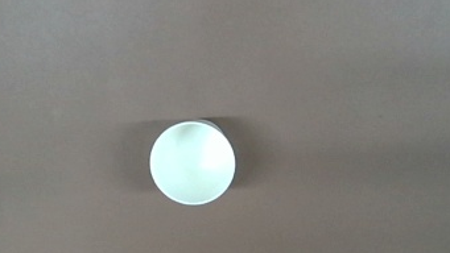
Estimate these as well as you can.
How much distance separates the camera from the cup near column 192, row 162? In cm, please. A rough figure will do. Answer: 50 cm
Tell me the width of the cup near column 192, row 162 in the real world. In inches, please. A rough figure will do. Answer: 3 in
